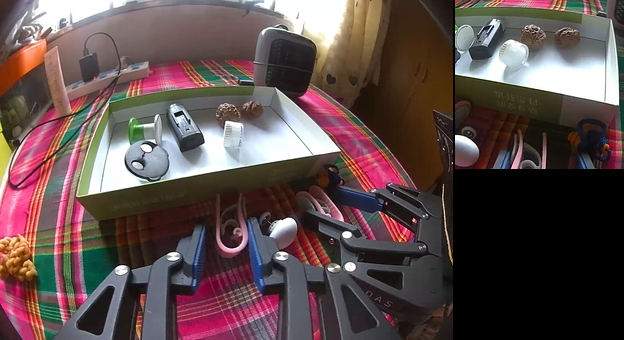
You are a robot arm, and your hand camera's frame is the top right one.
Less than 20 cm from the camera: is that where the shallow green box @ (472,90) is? Yes
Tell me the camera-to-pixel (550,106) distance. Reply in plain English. Close to 12.7 cm.
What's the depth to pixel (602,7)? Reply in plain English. It's roughly 34.1 cm from the lens.
